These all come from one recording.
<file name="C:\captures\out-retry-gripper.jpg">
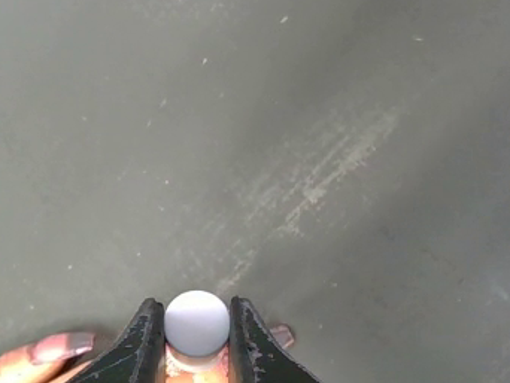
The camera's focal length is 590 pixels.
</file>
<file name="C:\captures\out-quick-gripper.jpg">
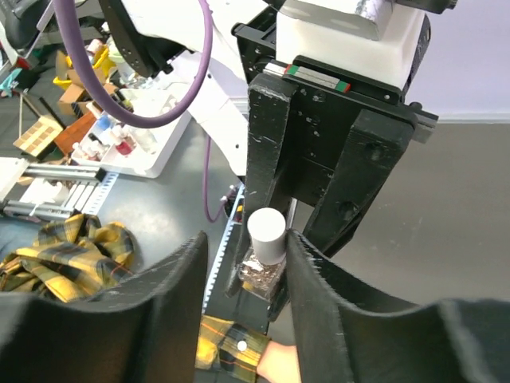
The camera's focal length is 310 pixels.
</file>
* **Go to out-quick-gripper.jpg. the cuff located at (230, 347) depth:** 44 cm
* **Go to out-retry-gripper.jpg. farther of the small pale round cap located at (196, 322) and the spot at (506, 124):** the spot at (506, 124)
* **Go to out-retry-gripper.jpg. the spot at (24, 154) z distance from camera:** 21 cm
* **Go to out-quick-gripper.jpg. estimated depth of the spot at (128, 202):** 73 cm
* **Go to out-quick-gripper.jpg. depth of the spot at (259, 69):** 25 cm
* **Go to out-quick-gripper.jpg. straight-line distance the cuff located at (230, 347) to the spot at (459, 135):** 57 cm
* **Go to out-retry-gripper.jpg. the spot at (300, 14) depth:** 18 cm
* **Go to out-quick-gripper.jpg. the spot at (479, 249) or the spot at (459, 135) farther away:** the spot at (459, 135)
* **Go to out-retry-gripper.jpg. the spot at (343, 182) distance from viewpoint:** 18 cm
